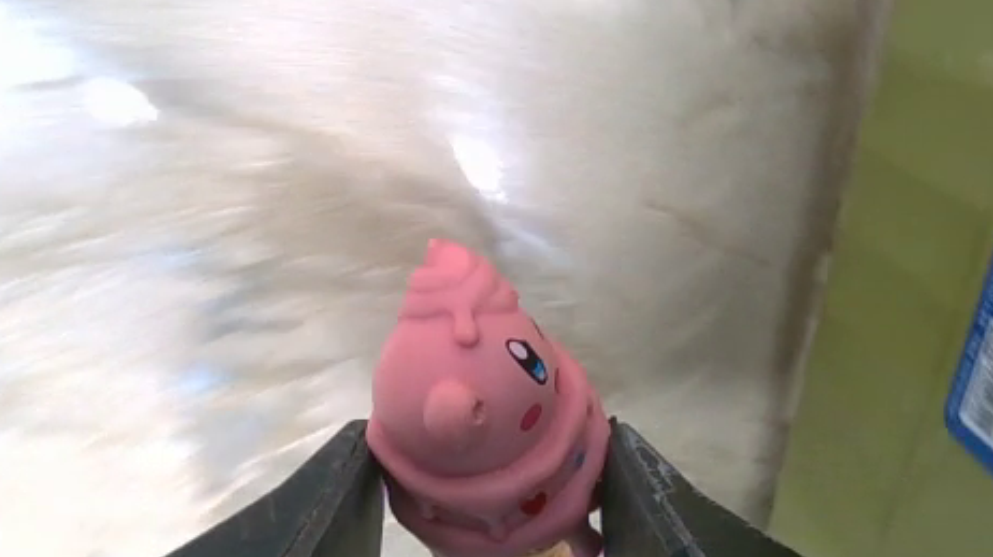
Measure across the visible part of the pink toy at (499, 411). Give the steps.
Physical span ≈ 3.9 cm
Edges: (389, 505), (567, 355)
Span in pixels = sqrt((567 - 389)^2 + (505 - 355)^2) = 233 px
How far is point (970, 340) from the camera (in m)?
0.13
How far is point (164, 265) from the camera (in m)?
0.16
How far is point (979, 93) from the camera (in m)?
0.12
